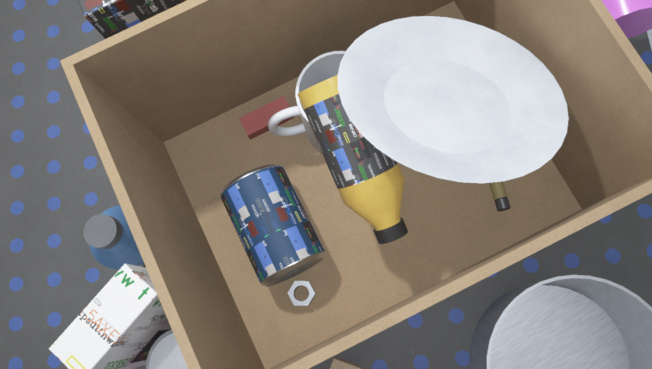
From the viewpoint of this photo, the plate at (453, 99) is 50.6 cm away.
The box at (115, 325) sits 45.8 cm from the camera.
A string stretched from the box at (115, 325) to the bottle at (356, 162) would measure 23.9 cm.
